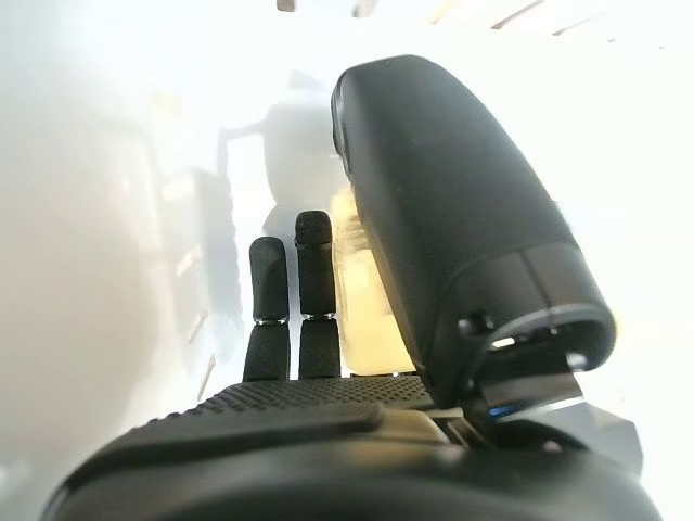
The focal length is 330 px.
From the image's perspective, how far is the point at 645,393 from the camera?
0.24m

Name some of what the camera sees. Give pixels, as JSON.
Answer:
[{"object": "bottle", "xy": [363, 294]}]

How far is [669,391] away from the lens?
0.22 meters

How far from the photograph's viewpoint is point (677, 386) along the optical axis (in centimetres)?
22.0
